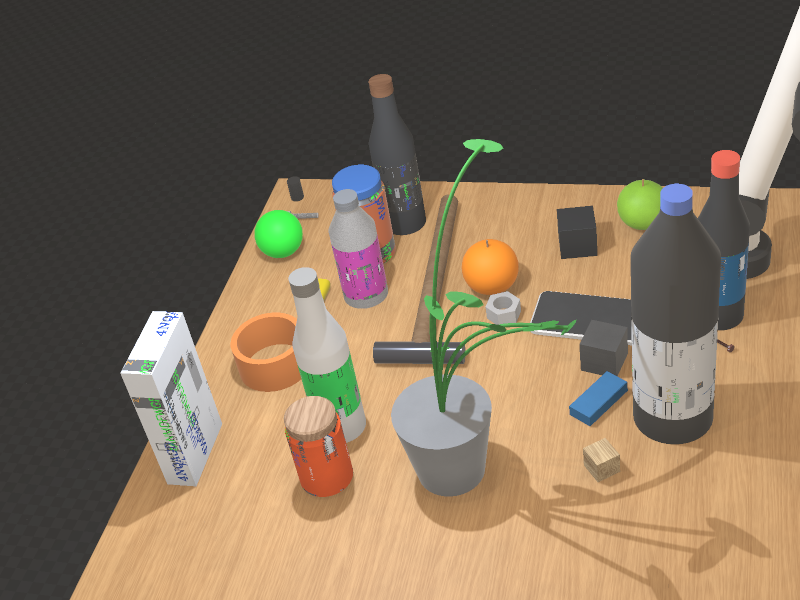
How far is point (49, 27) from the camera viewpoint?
12.837 ft

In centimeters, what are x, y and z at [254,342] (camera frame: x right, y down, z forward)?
(-18.4, 5.4, 148.7)

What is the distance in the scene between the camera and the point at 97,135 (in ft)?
10.99

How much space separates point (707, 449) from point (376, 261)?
0.47 metres

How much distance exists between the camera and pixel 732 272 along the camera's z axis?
134.9cm

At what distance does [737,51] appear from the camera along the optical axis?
320.2cm

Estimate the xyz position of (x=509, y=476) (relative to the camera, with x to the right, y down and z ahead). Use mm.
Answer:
(120, 194, 1288)

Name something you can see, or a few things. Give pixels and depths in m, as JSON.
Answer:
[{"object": "block", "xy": [603, 348], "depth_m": 1.353}, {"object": "bottle", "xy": [324, 353], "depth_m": 1.268}]

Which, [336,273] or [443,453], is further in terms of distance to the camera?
[336,273]

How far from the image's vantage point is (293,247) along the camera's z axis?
1.61m

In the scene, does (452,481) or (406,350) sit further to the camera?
(406,350)

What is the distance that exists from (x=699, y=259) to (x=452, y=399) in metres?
0.30

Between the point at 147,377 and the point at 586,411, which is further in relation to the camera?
the point at 586,411

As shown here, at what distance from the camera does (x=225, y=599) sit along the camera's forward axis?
1.22 m

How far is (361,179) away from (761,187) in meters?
0.50

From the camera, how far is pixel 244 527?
1.29 metres

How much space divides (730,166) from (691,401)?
257mm

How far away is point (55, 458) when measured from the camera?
2.42 m
